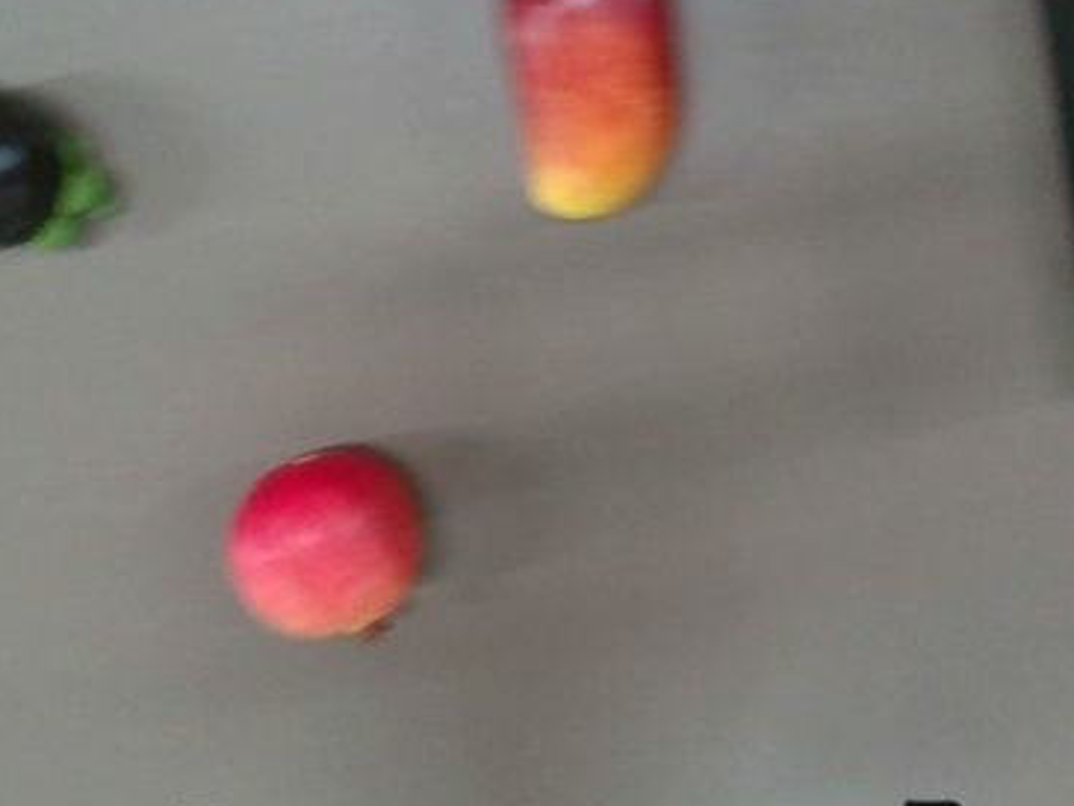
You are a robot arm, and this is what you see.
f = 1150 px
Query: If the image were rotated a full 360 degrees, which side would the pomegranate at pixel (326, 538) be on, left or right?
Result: left
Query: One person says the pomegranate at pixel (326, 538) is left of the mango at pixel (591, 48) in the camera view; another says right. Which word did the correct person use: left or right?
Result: left
